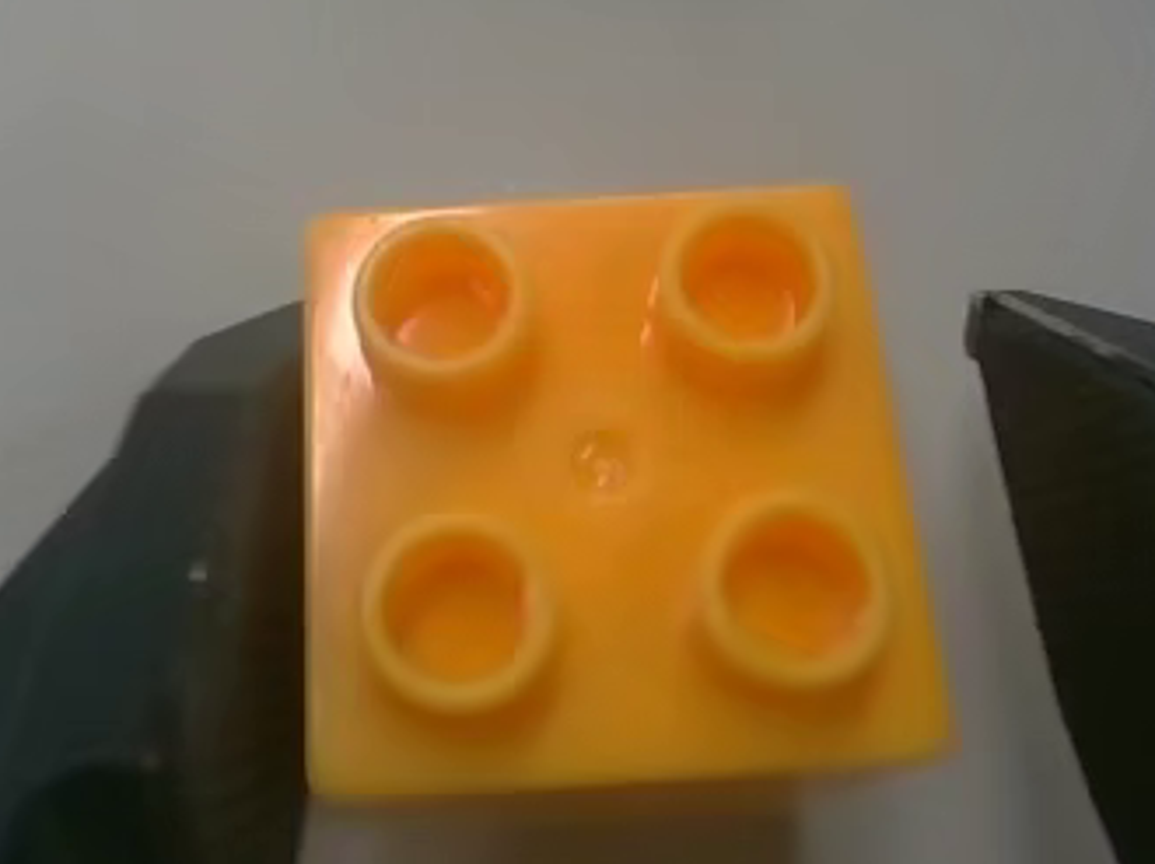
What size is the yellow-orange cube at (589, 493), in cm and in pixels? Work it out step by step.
Real span ≈ 3.3 cm
Edges: (308, 511), (906, 474)
Apparent span = sqrt((906 - 308)^2 + (511 - 474)^2) = 599 px
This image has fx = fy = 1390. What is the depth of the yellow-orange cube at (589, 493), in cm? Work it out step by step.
Distance from the camera = focal length * real span / apparent span = 1390 * 3.3 / 599 = 7.7 cm
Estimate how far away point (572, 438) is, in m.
0.079
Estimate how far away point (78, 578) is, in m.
0.068
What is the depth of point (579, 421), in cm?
7.9
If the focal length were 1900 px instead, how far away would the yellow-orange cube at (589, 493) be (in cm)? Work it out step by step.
Distance from the camera = focal length * real span / apparent span = 1900 * 3.3 / 599 = 10.5 cm
